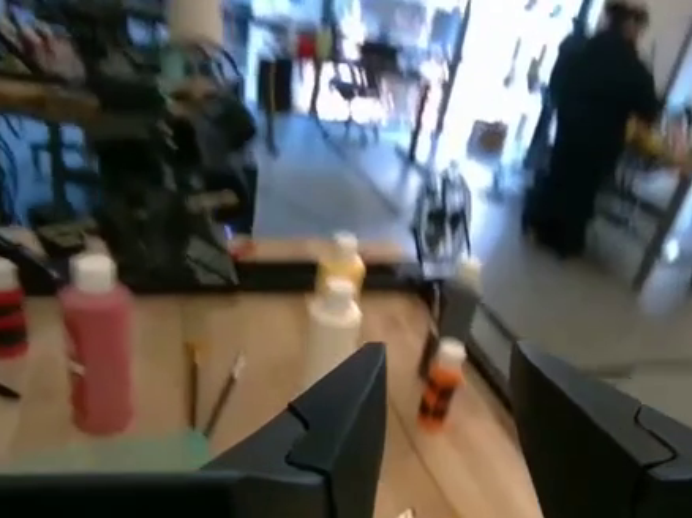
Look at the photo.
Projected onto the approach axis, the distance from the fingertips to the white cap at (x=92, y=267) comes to 11 inches.
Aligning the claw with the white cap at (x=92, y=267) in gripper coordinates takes 10 inches left and 3 inches down.
